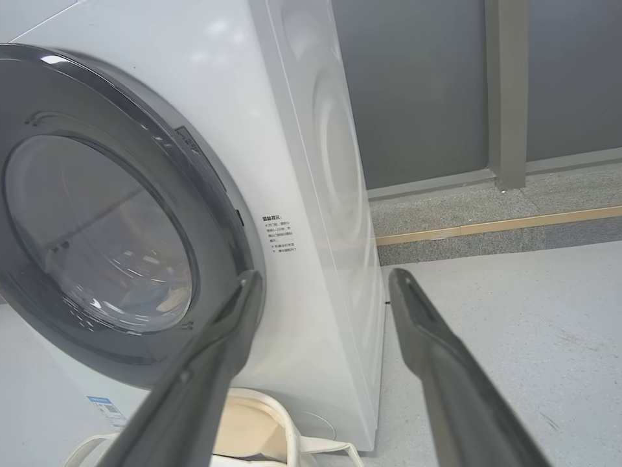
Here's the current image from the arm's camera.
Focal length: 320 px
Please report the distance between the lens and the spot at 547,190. Roughly 39.5 in.
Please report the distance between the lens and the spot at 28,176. Roughly 17.8 in.
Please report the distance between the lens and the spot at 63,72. Roughly 12.2 in.
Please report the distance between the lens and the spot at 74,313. Roughly 21.1 in.
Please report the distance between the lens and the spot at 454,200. Roughly 41.0 in.
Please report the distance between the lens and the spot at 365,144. Roughly 44.2 in.
